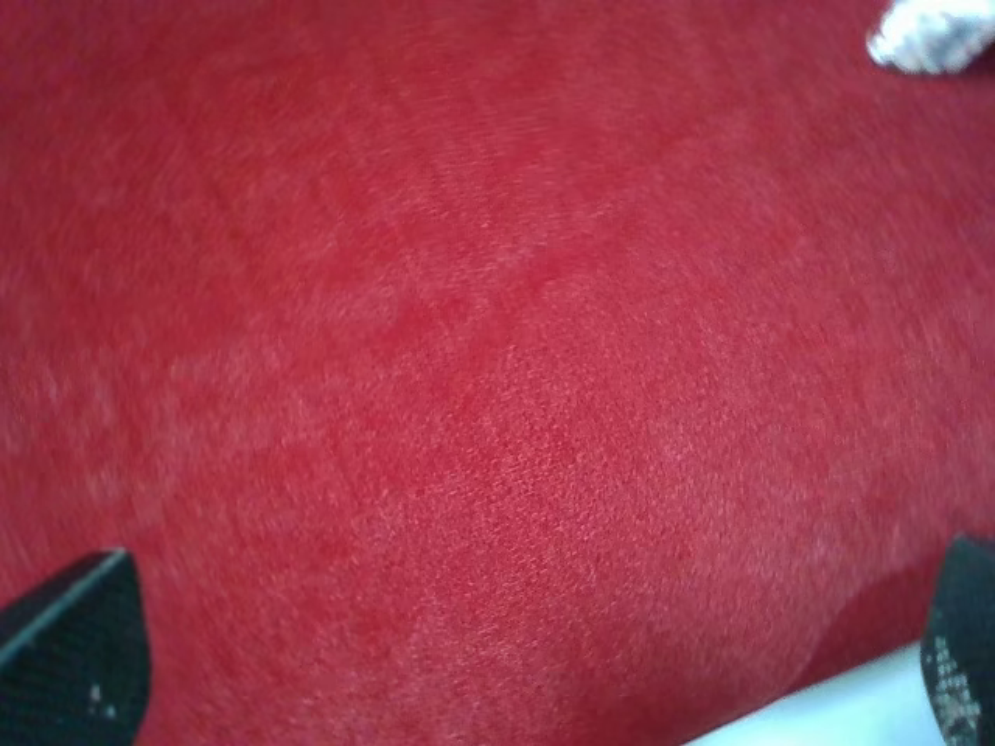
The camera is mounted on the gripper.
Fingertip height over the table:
9.4 in.
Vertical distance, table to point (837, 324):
0.0 in.
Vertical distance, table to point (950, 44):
1.0 in.
